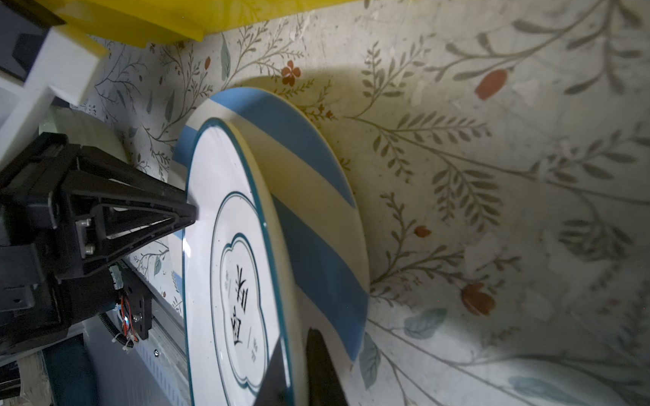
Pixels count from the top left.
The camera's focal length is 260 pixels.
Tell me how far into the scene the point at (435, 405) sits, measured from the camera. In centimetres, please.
13 centimetres.
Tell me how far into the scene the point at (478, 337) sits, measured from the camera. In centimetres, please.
11 centimetres.
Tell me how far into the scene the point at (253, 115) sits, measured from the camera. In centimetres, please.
15 centimetres.
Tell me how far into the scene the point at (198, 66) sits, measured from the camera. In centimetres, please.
20 centimetres.
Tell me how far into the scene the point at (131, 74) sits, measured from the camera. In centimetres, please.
28 centimetres.
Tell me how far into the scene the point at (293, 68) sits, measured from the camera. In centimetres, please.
15 centimetres.
